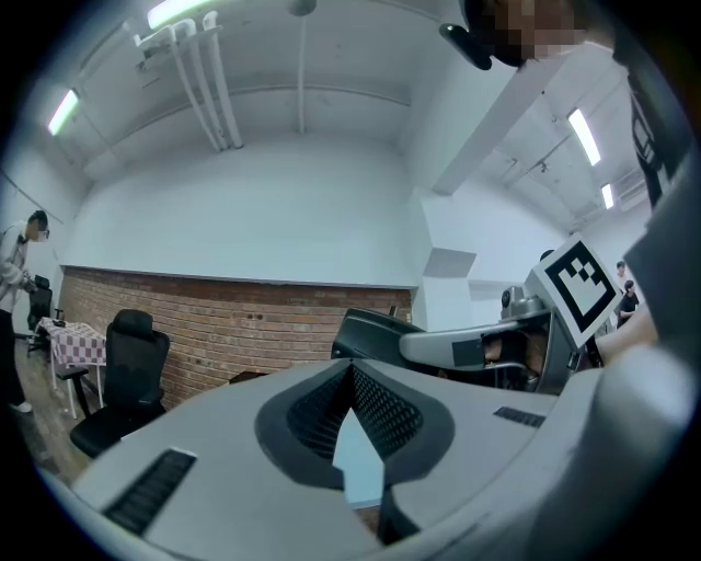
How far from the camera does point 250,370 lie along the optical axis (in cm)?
86.6

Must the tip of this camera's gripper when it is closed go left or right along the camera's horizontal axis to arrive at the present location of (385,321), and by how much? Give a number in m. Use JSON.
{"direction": "right", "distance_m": 0.029}

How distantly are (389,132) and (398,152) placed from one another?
0.989 feet

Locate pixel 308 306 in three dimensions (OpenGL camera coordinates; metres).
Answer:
(-0.275, -0.190, -1.046)

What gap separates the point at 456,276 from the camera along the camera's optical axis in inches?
41.99

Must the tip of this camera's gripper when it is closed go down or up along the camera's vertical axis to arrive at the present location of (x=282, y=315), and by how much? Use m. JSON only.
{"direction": "down", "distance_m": 0.191}

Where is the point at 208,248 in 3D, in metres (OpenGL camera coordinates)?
(-0.948, 0.194, -0.896)

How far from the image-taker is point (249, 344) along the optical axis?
0.912 metres

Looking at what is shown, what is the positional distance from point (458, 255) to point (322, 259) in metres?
0.880

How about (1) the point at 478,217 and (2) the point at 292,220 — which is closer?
(2) the point at 292,220

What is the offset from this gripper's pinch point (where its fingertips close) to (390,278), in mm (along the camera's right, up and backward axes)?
(250, 43, -938)

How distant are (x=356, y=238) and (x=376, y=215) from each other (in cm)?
26.4

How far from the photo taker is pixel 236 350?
2.903 ft

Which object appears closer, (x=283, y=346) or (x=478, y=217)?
(x=283, y=346)

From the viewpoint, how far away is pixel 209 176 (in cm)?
104.8

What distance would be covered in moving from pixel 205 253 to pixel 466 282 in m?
1.834

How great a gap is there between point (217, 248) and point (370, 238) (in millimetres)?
1038

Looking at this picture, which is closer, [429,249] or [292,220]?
[429,249]

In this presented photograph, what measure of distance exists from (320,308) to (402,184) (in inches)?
49.71

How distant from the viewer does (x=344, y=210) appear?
113.8 cm

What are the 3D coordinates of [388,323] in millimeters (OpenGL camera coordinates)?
(41, -50, -171)

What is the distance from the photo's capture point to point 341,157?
4.314ft

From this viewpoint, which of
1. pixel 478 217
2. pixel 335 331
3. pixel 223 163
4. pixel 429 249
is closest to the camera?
pixel 429 249

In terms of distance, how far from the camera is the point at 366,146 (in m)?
1.436

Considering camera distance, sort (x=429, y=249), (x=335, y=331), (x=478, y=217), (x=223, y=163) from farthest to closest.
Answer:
(x=478, y=217) → (x=223, y=163) → (x=335, y=331) → (x=429, y=249)

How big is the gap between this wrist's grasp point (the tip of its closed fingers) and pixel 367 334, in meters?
0.068

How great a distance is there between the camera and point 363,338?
176mm
